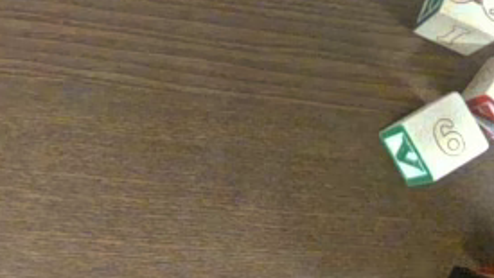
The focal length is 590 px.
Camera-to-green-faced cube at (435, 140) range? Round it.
The distance from the camera to the green-faced cube at (435, 140) is 26 cm.

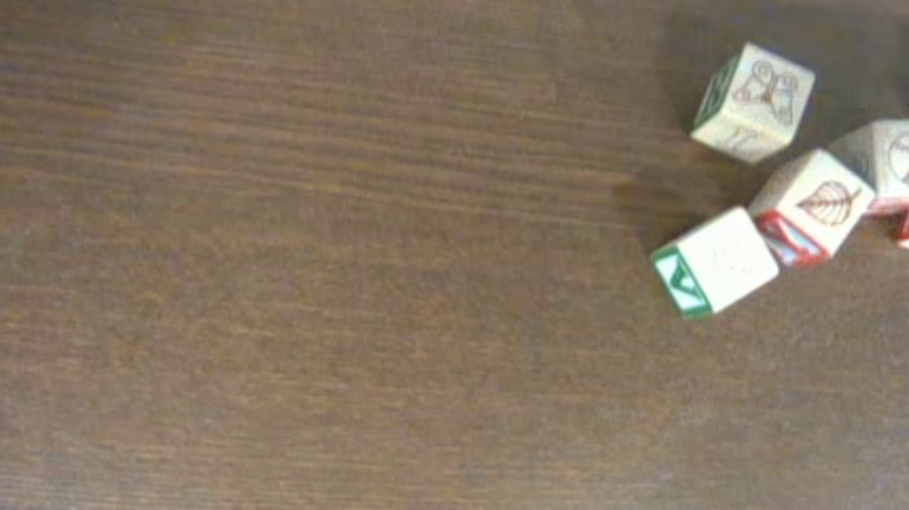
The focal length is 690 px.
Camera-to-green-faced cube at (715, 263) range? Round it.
The distance from the camera to the green-faced cube at (715, 263) is 26 cm.

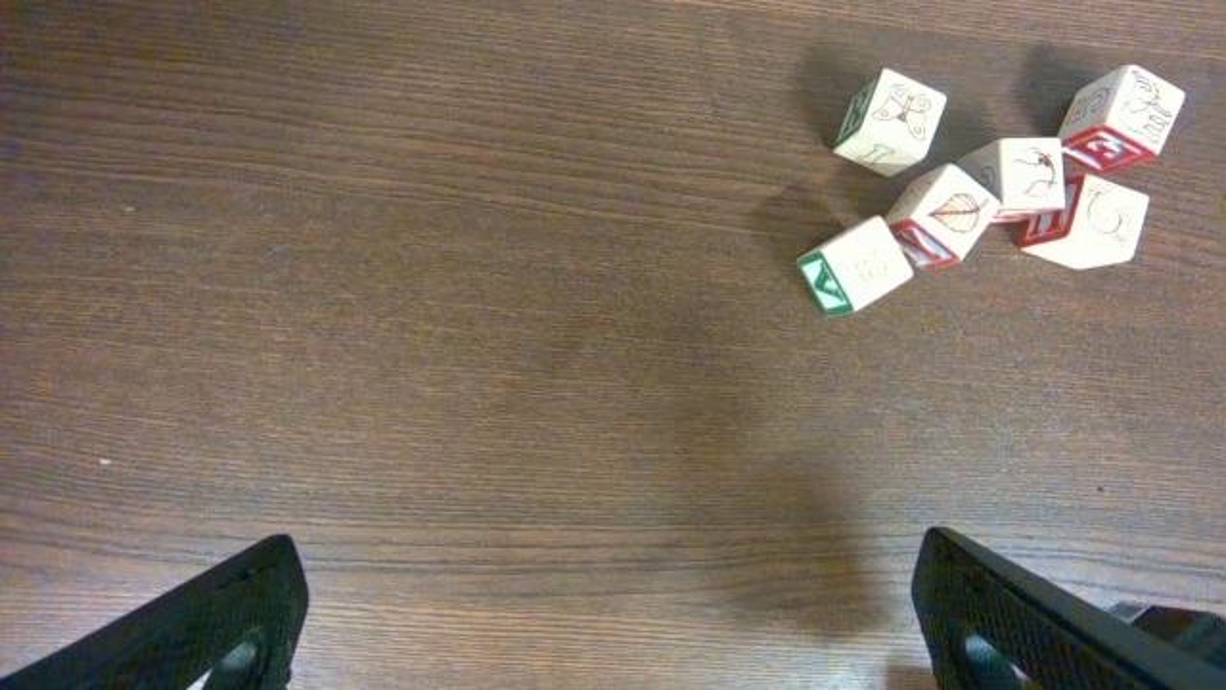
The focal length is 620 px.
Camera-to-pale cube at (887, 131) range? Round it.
The distance from the camera to the pale cube at (887, 131) is 26 cm.

